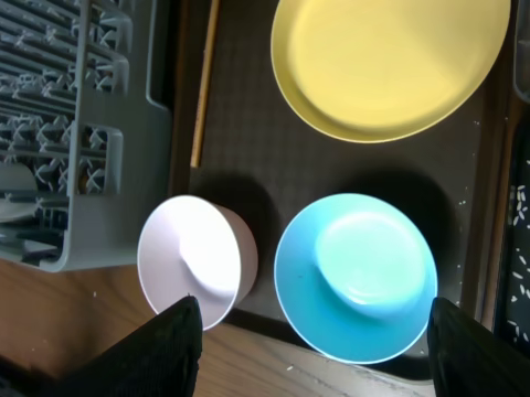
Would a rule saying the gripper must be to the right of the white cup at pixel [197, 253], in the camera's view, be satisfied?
Yes.
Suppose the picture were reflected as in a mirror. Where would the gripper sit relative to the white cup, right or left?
Left.
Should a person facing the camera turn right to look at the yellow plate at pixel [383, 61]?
No.
